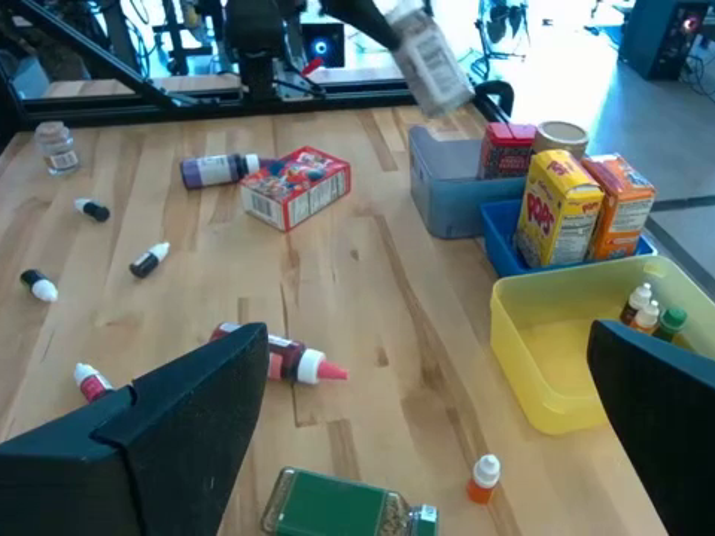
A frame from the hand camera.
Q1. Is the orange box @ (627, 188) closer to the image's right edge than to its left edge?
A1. yes

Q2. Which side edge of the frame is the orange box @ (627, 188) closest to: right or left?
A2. right

